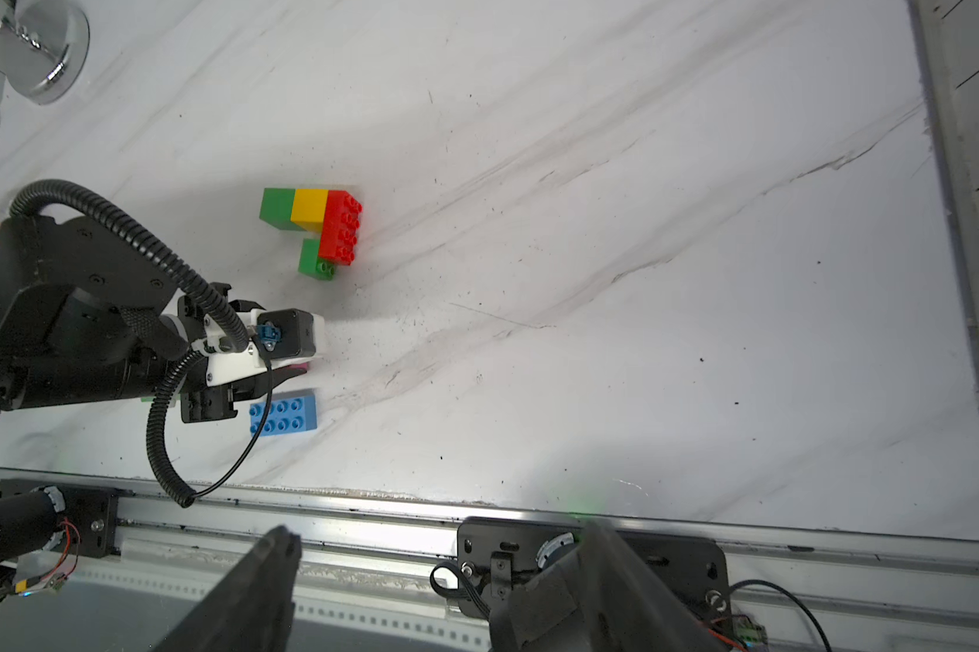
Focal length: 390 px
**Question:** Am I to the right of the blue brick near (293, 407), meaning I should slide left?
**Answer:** yep

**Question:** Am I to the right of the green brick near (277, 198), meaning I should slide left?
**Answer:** yep

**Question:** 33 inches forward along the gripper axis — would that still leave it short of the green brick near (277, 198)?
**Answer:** nope

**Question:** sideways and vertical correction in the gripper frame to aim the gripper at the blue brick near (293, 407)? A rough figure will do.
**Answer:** left by 14 centimetres, down by 15 centimetres

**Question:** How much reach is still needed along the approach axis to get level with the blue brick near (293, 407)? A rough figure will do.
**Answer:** 24 centimetres

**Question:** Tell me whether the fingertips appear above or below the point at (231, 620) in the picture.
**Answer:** above

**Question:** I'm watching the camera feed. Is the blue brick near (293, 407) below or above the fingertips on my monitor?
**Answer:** above

